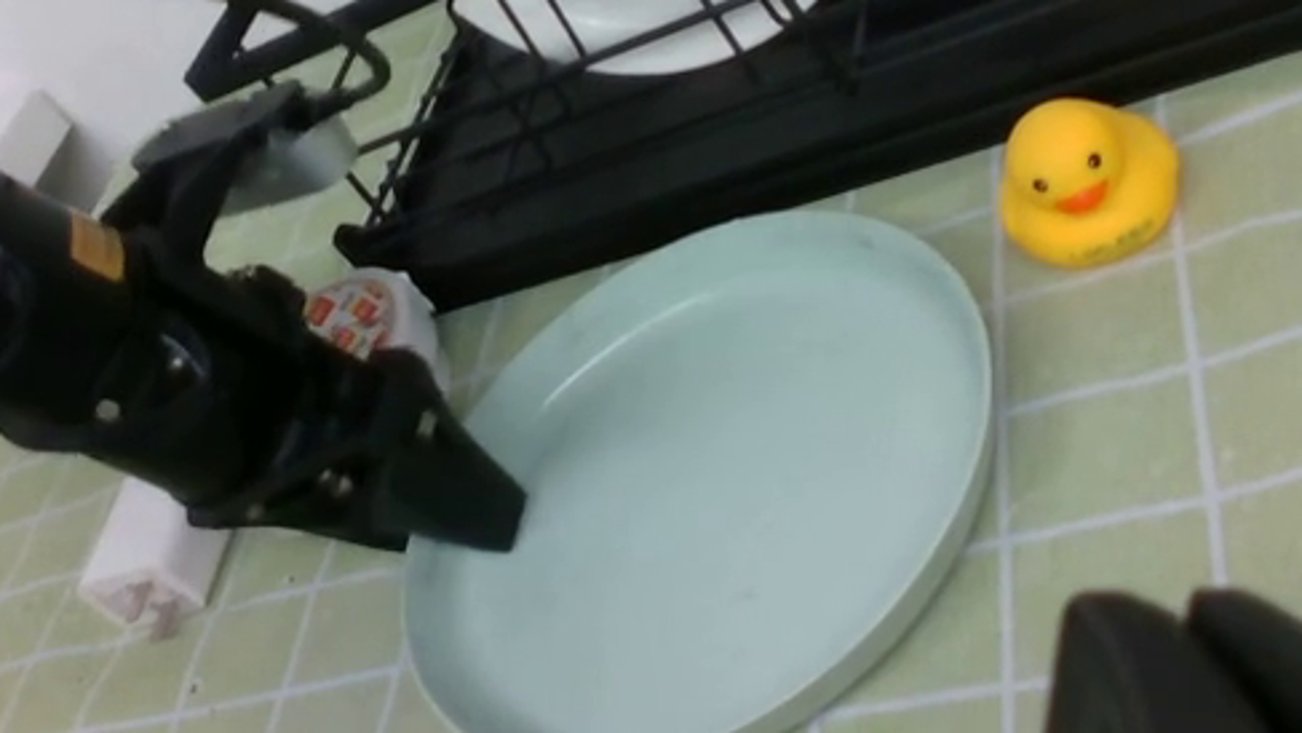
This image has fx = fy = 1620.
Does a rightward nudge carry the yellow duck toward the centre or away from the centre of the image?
away from the centre

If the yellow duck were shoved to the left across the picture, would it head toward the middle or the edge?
the middle

